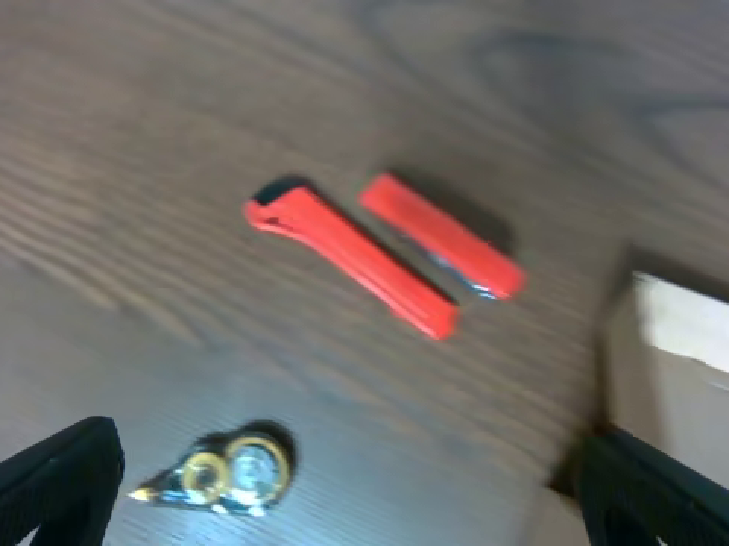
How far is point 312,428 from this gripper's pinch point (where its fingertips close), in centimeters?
21.8

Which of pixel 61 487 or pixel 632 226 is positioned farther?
pixel 632 226

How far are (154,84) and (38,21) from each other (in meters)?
0.099

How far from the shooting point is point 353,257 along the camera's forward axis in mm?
307

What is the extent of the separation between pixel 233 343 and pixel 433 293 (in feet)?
0.425

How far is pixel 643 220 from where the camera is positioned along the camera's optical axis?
331 mm

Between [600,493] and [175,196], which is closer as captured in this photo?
[600,493]

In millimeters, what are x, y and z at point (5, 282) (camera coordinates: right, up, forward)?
(-234, -6, 310)

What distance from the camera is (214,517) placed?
29.2 centimetres

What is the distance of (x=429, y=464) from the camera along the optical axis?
0.989ft

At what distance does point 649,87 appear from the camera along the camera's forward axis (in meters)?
0.346

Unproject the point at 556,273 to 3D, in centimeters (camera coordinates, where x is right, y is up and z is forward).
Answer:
(12.4, -0.1, 32.3)

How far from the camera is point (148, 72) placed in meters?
0.337

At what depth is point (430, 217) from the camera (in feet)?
0.942

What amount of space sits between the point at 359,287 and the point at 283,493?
13.4 cm

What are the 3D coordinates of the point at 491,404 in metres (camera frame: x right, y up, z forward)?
(0.078, -0.081, 0.309)

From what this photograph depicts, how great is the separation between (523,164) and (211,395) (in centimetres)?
25.2

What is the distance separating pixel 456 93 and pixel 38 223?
0.295 meters

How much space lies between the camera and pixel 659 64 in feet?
1.144

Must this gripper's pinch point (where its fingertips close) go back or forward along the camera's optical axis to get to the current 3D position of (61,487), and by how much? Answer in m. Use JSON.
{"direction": "back", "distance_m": 0.019}

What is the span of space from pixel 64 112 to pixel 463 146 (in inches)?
10.82

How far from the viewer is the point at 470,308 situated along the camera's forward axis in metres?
0.317

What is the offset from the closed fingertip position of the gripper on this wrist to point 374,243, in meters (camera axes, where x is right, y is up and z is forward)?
(0.010, 0.052, 0.213)

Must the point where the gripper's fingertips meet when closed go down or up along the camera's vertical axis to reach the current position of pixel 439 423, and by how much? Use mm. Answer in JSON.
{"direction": "down", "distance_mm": 59}

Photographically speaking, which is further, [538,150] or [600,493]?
[538,150]
